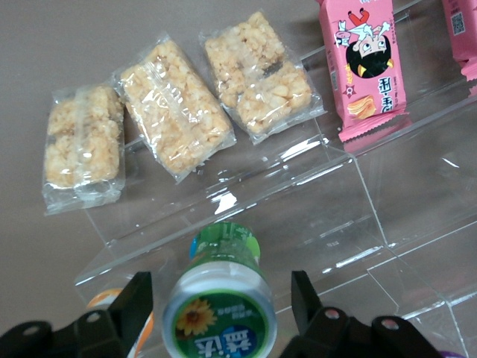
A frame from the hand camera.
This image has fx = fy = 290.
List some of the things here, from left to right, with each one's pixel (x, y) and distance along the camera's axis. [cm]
wrapped rice crispy bar: [83, 165], 23.6 cm
wrapped rice crispy bar: [182, 124], 24.1 cm
green plastic bottle: [221, 306], 13.0 cm
wrapped rice crispy bar: [257, 80], 23.5 cm
pink snack packet: [361, 43], 21.1 cm
clear acrylic display rack: [383, 221], 30.6 cm

